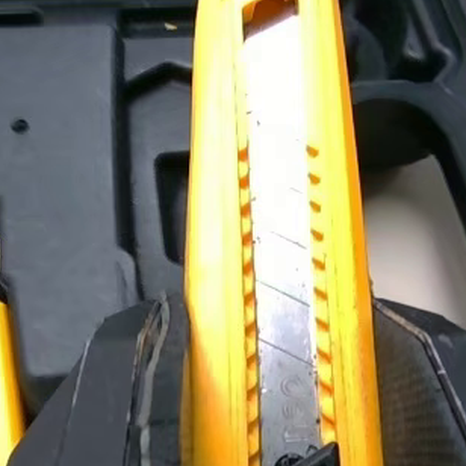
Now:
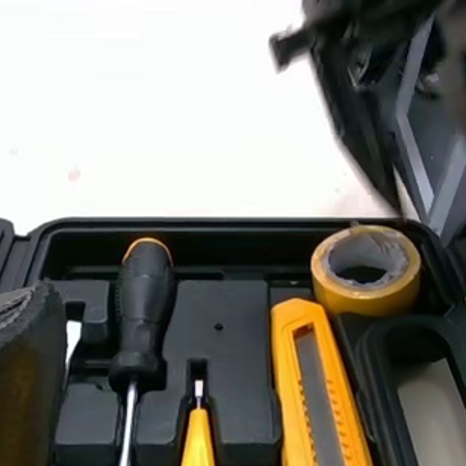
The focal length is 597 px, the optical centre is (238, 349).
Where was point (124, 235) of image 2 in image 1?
out of view
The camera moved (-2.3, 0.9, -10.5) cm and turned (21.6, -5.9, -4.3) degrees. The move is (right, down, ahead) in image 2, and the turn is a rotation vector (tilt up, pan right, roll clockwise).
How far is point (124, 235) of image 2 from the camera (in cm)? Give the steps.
In image 1: out of view, so can't triangulate
Estimated depth ≈ 26.6 cm
